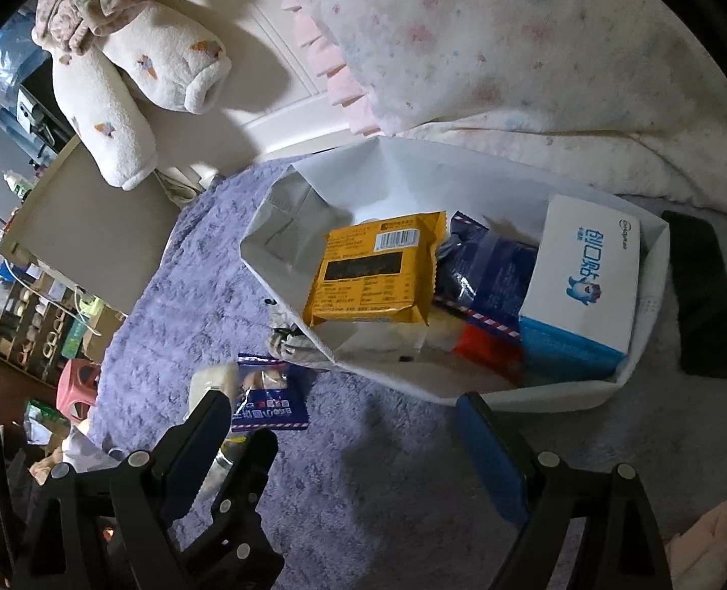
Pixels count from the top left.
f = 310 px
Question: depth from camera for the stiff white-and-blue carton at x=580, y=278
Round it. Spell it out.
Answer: Thirteen centimetres.

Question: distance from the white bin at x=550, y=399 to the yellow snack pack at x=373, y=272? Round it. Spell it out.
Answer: Thirteen centimetres.

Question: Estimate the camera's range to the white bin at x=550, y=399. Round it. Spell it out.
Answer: Thirteen centimetres.

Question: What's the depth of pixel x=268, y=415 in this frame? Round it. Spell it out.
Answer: Twenty-eight centimetres.

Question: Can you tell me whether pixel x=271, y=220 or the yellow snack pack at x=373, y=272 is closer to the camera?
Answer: The yellow snack pack at x=373, y=272.

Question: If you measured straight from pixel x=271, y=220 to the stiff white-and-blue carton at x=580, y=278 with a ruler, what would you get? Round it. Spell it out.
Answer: Twenty-nine centimetres.

